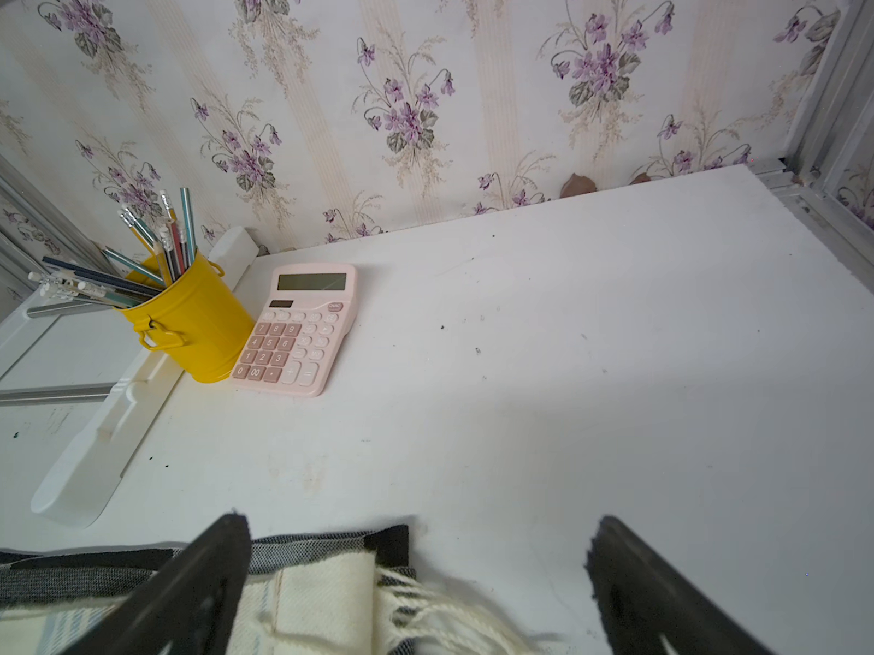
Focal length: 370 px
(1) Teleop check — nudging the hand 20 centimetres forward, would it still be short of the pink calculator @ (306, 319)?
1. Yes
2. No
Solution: 1.
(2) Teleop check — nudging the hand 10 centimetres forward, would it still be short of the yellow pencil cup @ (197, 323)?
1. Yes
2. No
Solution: 1.
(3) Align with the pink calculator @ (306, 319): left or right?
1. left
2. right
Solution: 1.
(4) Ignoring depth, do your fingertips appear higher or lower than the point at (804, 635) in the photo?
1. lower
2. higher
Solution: 2.
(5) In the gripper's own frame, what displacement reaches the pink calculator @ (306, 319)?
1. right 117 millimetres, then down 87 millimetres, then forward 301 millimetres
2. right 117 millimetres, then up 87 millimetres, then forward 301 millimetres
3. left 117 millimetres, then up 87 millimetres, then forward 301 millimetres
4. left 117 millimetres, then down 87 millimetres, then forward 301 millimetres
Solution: 4.
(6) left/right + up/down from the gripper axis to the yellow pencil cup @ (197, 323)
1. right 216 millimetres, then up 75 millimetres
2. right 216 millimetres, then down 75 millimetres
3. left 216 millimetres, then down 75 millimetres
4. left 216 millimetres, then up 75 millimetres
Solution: 3.
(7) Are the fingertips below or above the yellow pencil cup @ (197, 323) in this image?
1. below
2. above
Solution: 1.
